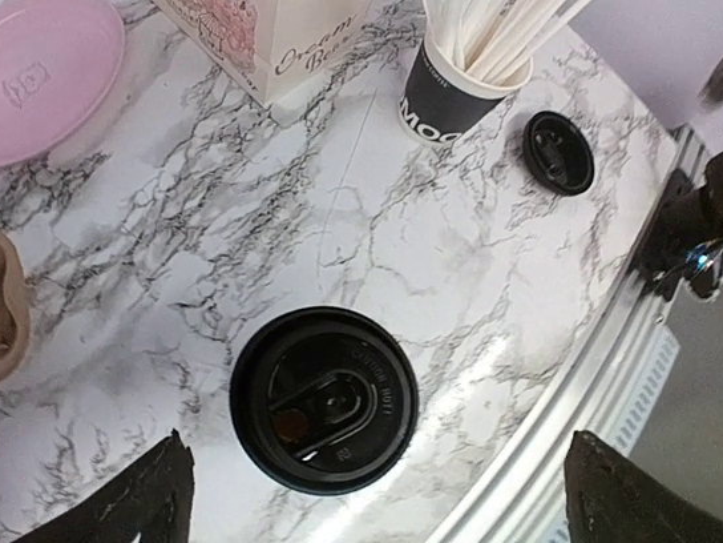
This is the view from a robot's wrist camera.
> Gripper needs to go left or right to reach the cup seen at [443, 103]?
right
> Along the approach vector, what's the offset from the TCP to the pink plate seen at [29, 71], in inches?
10.7 inches
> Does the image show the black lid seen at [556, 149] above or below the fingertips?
above
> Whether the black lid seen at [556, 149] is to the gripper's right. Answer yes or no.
yes
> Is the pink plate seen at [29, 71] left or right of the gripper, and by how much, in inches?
left by 12.2 inches
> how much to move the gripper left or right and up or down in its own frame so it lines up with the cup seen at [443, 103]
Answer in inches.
right by 2.0 inches, then up by 1.6 inches
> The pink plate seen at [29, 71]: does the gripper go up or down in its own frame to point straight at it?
up
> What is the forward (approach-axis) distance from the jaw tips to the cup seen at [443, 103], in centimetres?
27.4 centimetres
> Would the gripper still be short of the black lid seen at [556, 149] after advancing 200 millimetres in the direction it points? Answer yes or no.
yes
